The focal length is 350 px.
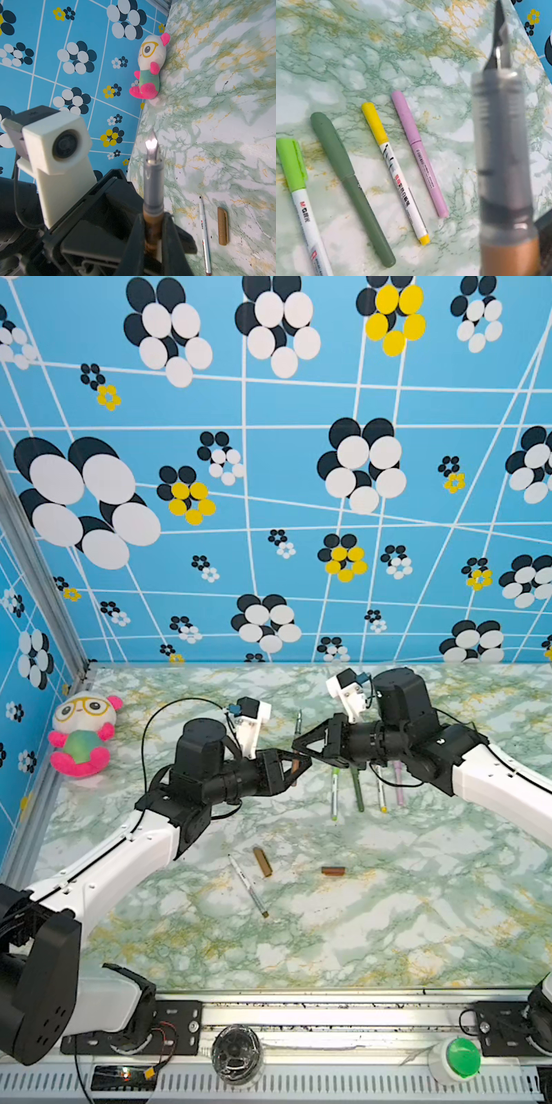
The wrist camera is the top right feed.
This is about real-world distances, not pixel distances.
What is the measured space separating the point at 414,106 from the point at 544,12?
1.567 ft

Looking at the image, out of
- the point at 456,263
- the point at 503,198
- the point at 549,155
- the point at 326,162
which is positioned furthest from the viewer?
the point at 549,155

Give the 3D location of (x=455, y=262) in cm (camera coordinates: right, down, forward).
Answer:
(4.5, 11.9, 35.7)

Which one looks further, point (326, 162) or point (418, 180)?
point (418, 180)

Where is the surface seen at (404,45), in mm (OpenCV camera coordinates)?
(-6, -108, 453)

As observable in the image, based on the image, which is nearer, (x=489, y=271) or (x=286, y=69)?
(x=489, y=271)

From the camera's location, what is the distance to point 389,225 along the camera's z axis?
0.334 meters

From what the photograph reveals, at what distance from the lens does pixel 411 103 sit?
0.417 meters

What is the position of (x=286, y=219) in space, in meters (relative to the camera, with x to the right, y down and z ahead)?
(-0.088, 0.057, 0.291)

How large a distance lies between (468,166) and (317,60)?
0.633ft

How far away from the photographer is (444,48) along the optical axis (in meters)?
0.501

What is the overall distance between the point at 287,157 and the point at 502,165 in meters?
0.264

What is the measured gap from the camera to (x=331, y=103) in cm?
35.7

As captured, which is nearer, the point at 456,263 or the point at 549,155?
the point at 456,263

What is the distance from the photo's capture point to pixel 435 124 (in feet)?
1.392

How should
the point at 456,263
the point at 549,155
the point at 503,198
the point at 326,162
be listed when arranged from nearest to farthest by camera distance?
the point at 503,198 < the point at 326,162 < the point at 456,263 < the point at 549,155

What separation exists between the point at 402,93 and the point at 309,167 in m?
0.127

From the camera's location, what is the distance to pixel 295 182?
0.976ft

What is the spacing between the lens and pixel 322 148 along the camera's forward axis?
331 mm

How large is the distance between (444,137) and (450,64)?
0.387 ft

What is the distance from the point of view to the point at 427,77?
0.453 meters

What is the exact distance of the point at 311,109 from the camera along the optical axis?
343 mm

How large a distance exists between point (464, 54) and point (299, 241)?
1.116 ft
